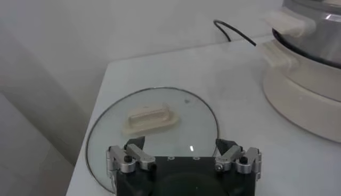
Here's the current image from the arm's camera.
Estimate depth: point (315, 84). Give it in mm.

About 288 mm.

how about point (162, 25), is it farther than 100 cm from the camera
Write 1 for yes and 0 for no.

0

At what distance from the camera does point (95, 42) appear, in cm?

About 57.7 cm.

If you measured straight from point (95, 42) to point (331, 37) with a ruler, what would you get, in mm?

About 589 mm.

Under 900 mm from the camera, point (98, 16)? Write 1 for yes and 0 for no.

1

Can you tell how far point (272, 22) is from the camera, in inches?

About 11.1 in.

